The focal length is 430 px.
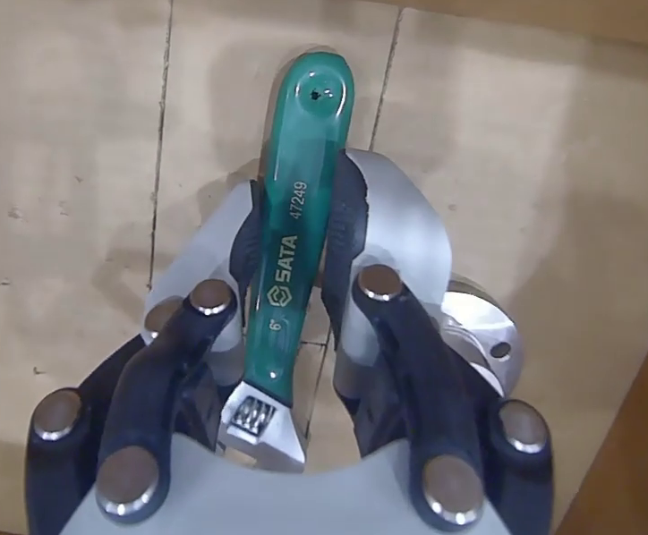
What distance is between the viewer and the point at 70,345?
146 millimetres

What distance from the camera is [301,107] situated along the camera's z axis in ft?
0.356

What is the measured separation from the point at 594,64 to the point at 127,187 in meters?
0.142

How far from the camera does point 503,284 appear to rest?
146 millimetres

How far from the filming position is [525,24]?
0.357 ft

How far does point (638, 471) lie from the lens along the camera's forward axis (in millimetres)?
162

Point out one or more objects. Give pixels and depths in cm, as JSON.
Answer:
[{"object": "green-handled steel adjustable wrench", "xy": [304, 138], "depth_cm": 11.0}]

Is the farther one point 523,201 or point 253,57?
point 523,201

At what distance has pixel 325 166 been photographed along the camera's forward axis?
11.3 cm

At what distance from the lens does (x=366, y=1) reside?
0.105 metres

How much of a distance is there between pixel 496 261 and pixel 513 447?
80 mm

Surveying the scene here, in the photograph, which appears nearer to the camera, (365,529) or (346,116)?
(365,529)

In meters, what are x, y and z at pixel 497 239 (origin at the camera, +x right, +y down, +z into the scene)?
(0.054, -0.009, 0.139)

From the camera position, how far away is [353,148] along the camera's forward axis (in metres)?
0.121

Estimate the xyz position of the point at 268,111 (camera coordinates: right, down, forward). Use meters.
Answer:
(-0.017, -0.043, 0.115)

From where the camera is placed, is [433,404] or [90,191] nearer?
[433,404]

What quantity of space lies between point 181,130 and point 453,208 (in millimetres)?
85

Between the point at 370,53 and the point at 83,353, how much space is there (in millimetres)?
134
